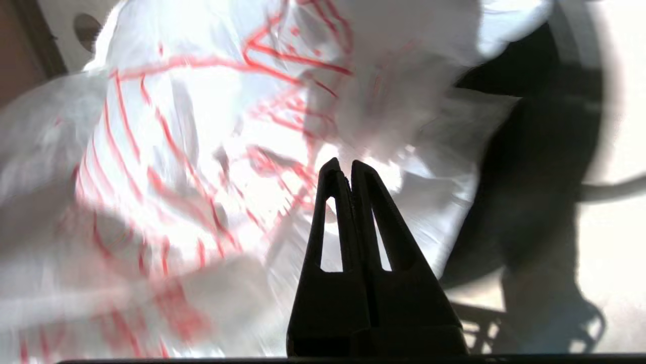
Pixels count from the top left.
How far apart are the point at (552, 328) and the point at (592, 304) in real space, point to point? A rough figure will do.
~83 mm
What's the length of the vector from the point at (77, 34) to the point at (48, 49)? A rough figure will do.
~72 mm
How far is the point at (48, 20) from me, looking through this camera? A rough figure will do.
~529 mm
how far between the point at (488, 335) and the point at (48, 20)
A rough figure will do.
~944 mm
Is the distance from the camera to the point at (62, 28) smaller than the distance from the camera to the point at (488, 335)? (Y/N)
Y
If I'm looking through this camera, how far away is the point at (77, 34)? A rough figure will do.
~526 mm
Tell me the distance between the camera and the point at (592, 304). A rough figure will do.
~519 mm
